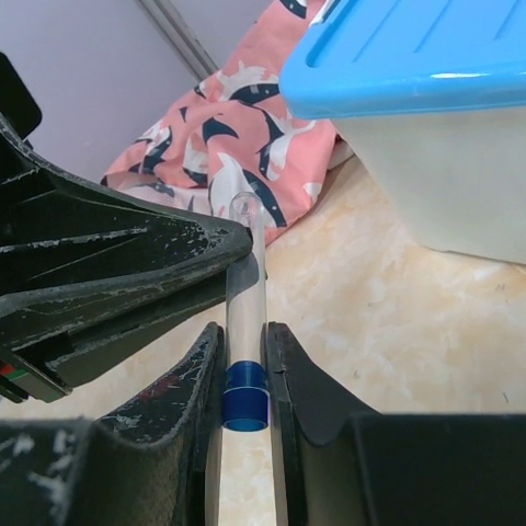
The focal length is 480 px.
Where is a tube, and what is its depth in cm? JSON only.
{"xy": [246, 290], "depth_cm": 14.7}
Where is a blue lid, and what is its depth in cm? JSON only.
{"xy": [395, 55], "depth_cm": 25.3}
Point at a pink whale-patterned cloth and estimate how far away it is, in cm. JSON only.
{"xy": [227, 147], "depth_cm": 52.5}
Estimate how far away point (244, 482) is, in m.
0.363
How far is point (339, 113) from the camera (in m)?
0.268
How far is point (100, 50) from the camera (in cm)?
70.2
